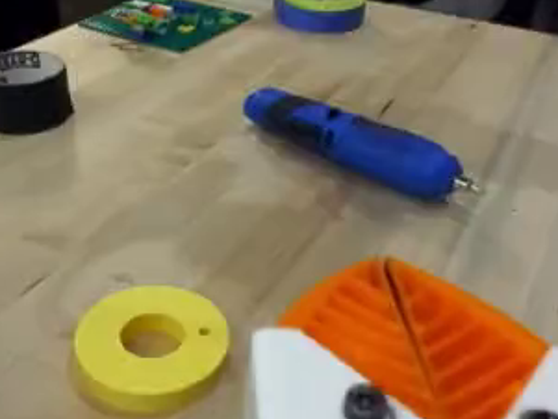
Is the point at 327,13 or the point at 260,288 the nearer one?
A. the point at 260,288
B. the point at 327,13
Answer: A
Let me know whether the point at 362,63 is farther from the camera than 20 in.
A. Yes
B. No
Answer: A
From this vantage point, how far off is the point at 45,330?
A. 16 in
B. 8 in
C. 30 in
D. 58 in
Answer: A
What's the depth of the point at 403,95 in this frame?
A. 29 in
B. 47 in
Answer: A
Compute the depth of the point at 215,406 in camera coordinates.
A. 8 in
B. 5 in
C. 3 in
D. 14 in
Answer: D
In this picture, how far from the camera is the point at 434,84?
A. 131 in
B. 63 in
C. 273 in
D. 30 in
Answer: D
